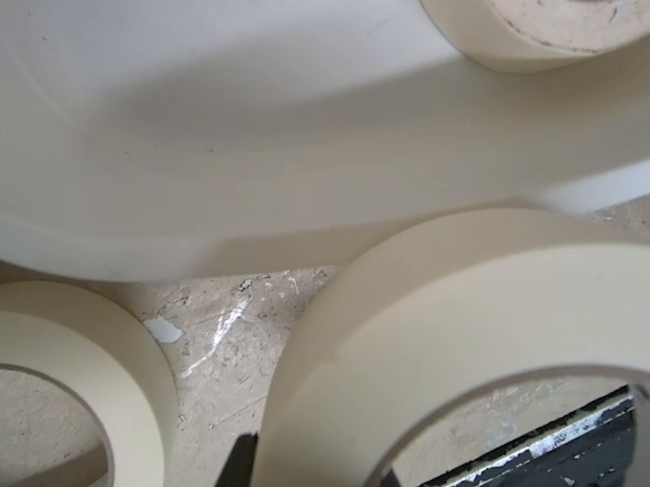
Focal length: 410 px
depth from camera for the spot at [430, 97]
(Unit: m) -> Approximately 0.179 m.
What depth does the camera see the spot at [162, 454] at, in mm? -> The spot at [162, 454] sits about 157 mm away.
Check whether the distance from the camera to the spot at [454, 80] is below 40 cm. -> Yes
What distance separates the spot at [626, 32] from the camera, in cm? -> The spot at [626, 32] sits about 15.7 cm away.
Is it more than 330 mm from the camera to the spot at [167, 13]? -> No
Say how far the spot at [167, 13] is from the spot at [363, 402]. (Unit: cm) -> They're about 15.6 cm apart.
